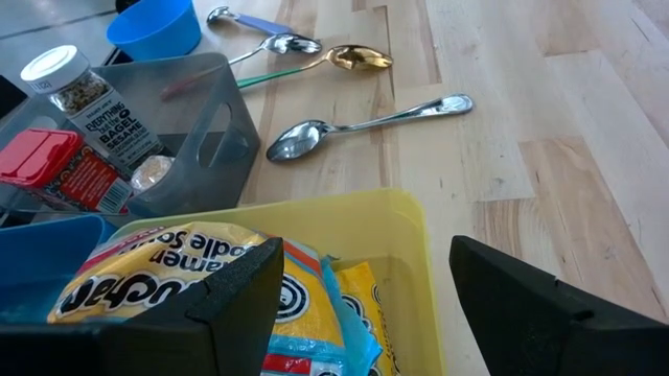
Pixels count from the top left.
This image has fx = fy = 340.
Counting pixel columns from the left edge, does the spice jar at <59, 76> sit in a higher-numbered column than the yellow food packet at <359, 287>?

no

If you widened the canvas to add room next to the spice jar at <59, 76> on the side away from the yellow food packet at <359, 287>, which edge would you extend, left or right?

left

